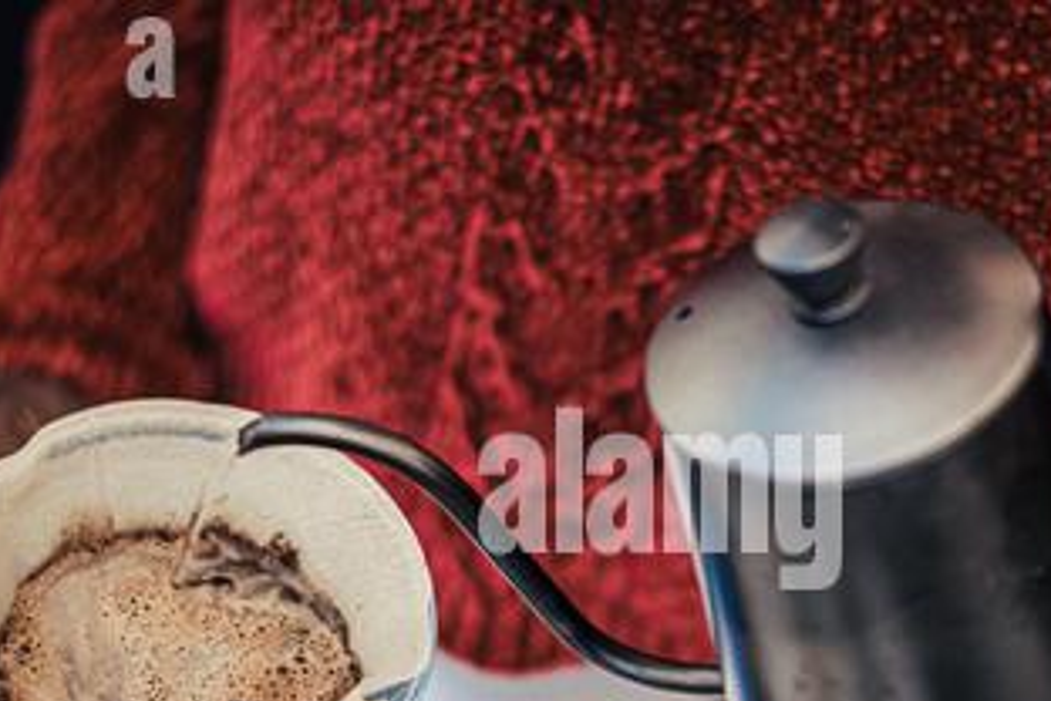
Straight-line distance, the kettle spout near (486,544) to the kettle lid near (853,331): 113 mm.
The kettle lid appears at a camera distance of 732 mm.
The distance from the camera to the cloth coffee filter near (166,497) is 852 mm.
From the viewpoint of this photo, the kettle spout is 798 mm away.
